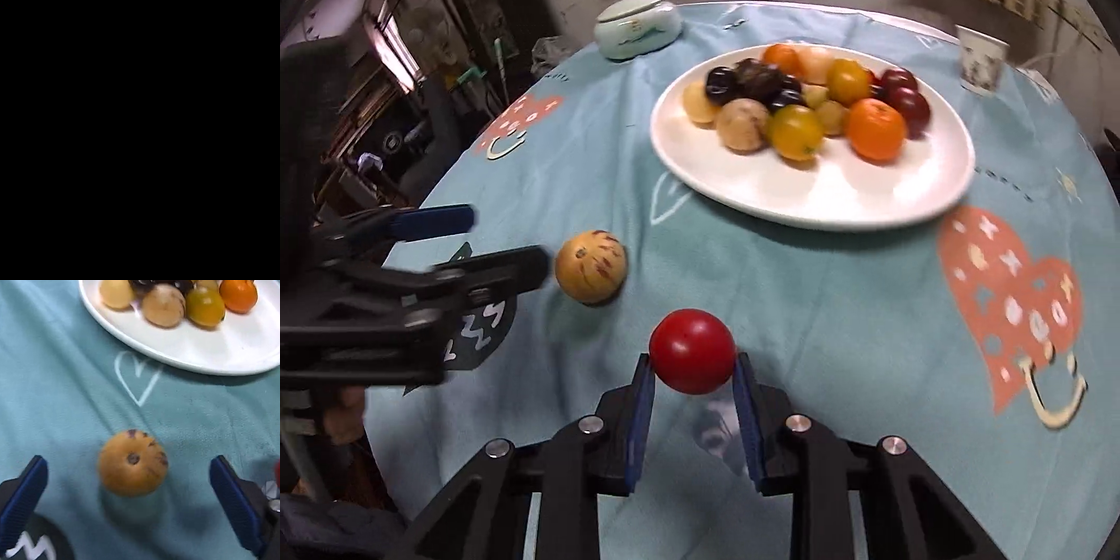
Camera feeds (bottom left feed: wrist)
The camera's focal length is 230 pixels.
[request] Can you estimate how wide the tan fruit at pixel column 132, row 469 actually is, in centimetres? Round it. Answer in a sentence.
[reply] The tan fruit at pixel column 132, row 469 is approximately 4 cm in width.
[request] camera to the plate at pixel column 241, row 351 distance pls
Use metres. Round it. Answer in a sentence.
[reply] Relative to the camera, the plate at pixel column 241, row 351 sits at a depth of 0.21 m.
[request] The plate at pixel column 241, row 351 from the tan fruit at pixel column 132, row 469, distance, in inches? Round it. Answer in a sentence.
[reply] The distance of the plate at pixel column 241, row 351 from the tan fruit at pixel column 132, row 469 is about 6 in.
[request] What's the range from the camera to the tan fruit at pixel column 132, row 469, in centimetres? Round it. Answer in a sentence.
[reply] In this image, the depth of the tan fruit at pixel column 132, row 469 is roughly 13 cm.
